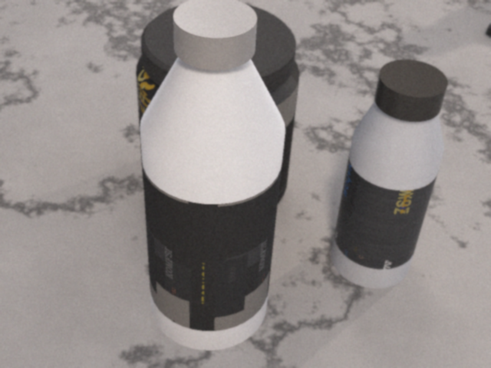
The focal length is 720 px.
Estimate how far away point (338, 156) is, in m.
0.459
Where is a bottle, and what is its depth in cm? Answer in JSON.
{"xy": [211, 180], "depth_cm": 27.3}
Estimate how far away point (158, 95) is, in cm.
28.0
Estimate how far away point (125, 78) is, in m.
0.513
